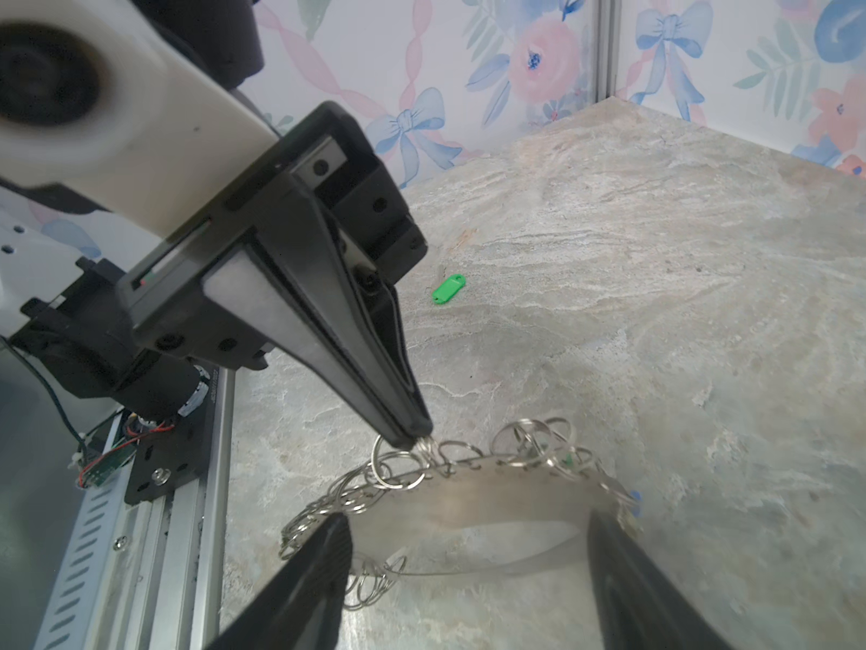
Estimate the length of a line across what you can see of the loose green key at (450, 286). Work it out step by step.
Real span ≈ 4.7 cm
Edge pixels: (435, 303), (462, 275)
Span in pixels = √((462 - 435)² + (303 - 275)²) = 39 px
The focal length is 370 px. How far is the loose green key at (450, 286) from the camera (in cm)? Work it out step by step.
Distance from the camera = focal length × real span / span in pixels = 370 × 4.7 / 39 = 44.6 cm
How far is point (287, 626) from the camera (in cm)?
6.4
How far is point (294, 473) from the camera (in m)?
0.312
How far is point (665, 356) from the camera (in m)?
0.307
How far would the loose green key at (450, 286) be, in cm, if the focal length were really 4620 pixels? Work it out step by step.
Distance from the camera = focal length × real span / span in pixels = 4620 × 4.7 / 39 = 556.8 cm
